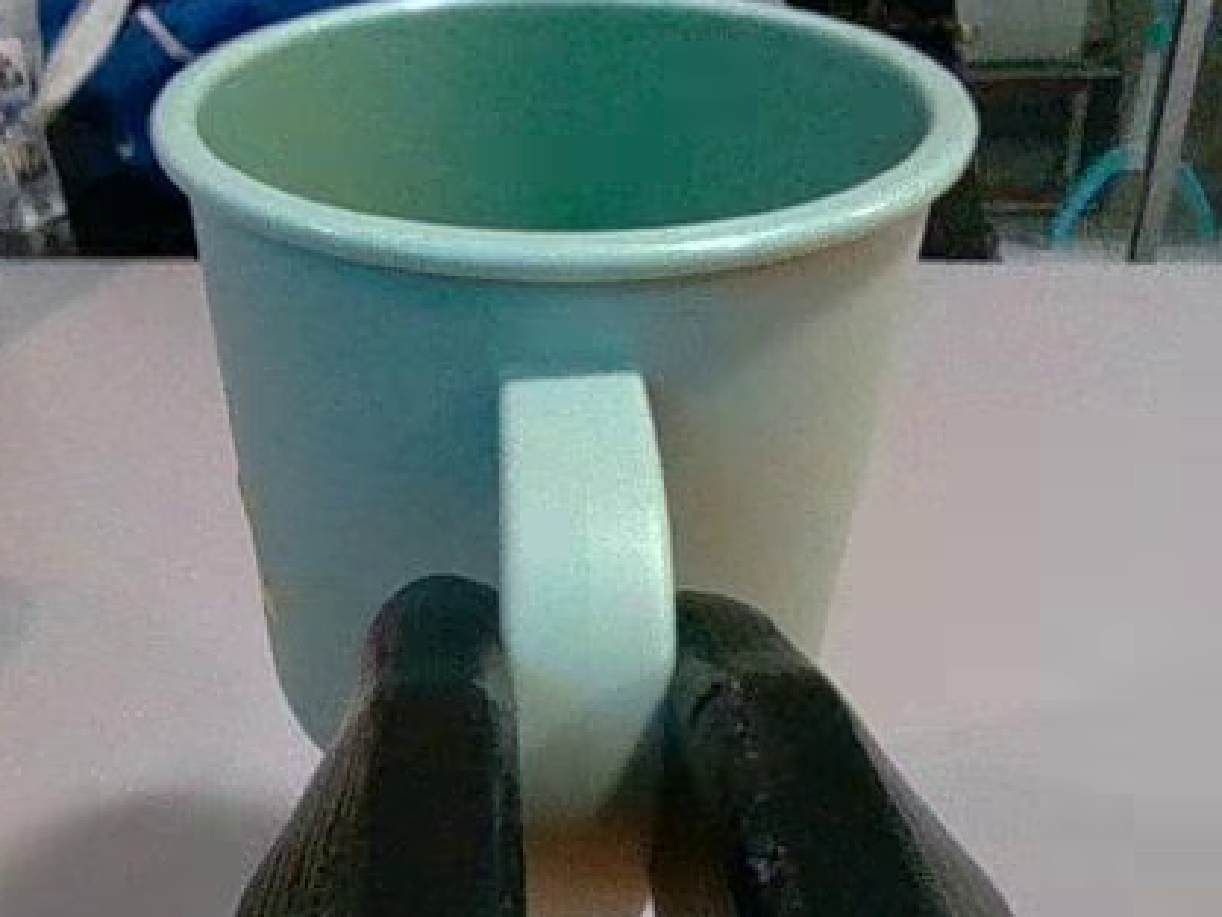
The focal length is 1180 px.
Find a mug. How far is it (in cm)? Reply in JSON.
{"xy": [556, 257], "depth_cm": 9.3}
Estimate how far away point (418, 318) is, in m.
0.101
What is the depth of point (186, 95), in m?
0.129
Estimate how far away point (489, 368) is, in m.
0.101
